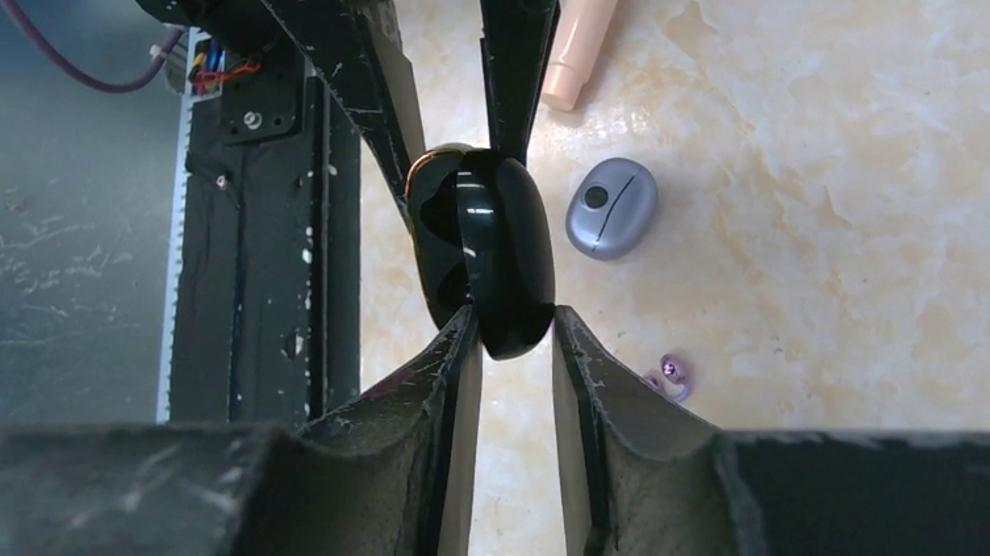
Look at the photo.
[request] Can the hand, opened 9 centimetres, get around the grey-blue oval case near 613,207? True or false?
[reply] true
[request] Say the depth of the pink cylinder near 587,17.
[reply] Looks like 36.4 centimetres.
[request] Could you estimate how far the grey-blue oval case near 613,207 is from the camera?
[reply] Roughly 33.3 centimetres.
